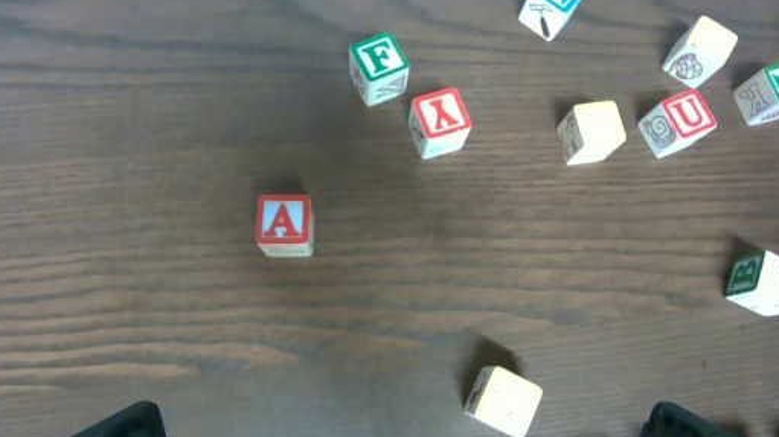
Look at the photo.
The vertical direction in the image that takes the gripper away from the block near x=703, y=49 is down.
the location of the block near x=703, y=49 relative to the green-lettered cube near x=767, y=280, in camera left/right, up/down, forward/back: 1.5 centimetres left, 16.0 centimetres up and 3.9 centimetres forward
